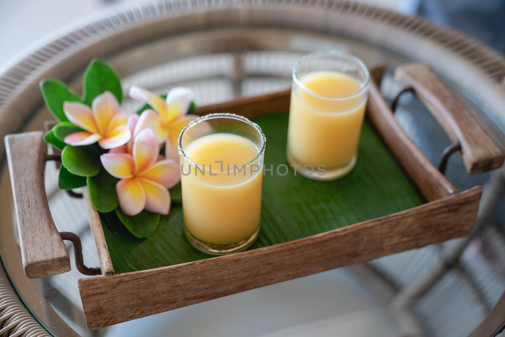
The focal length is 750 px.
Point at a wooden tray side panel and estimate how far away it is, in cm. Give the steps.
Position in the image: (272, 262)
Opposite edges: (85, 308), (476, 210)
Apparent size = √((476 − 85)² + (308 − 210)²) = 403 px
Actual size ≈ 30.6 cm
Distance = focal length × actual size ÷ apparent size = 750 × 30.6 ÷ 403 = 56.9 cm
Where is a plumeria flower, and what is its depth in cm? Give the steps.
Position in the image: (142, 176)
Opposite edges: (135, 137), (153, 212)
Apparent size = √((153 − 135)² + (212 − 137)²) = 77 px
Actual size ≈ 6.2 cm
Distance = focal length × actual size ÷ apparent size = 750 × 6.2 ÷ 77 = 60.4 cm
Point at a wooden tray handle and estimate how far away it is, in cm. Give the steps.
Position in the image: (34, 207)
Opposite edges: (20, 134), (47, 275)
Apparent size = √((47 − 20)² + (275 − 134)²) = 144 px
Actual size ≈ 10.7 cm
Distance = focal length × actual size ÷ apparent size = 750 × 10.7 ÷ 144 = 55.7 cm
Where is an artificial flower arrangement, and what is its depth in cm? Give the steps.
Position in the image: (119, 145)
Opposite edges: (57, 80), (164, 213)
Apparent size = √((164 − 57)² + (213 − 80)²) = 171 px
Actual size ≈ 14.0 cm
Distance = focal length × actual size ÷ apparent size = 750 × 14.0 ÷ 171 = 61.4 cm
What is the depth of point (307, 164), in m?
0.666
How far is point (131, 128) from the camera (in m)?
0.616
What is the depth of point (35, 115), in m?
0.703
